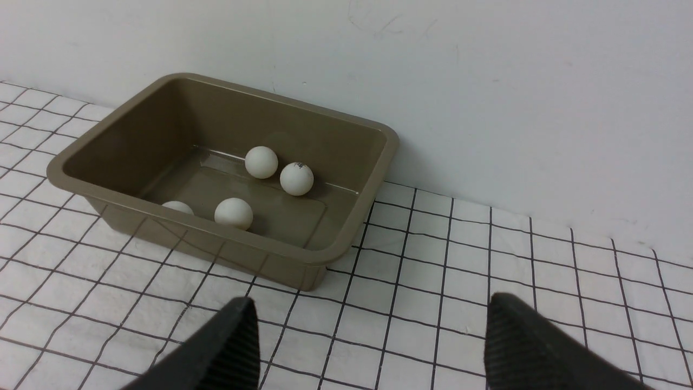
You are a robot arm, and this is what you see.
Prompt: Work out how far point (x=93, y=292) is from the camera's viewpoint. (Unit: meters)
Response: Around 0.478 meters.

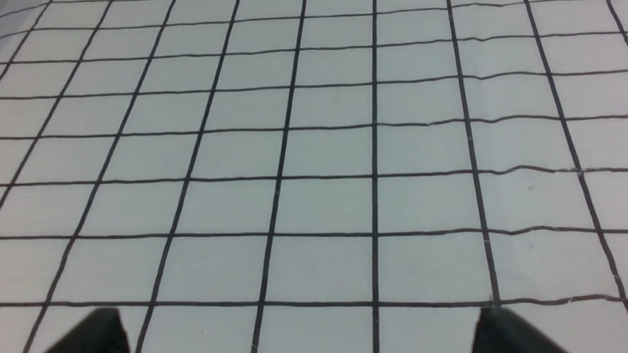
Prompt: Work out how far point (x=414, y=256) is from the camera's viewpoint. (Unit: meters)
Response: Around 0.307 meters.

